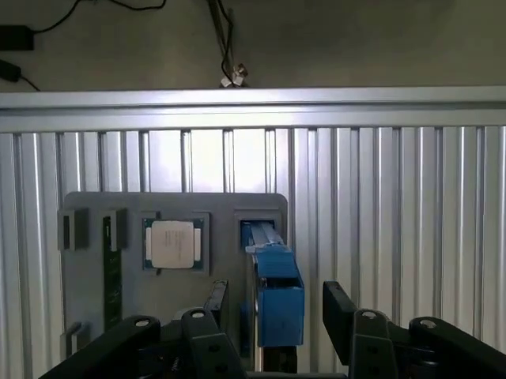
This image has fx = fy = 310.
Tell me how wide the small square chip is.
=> About 0.050 m.
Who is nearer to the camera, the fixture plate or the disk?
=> The disk.
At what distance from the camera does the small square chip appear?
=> About 0.271 m.
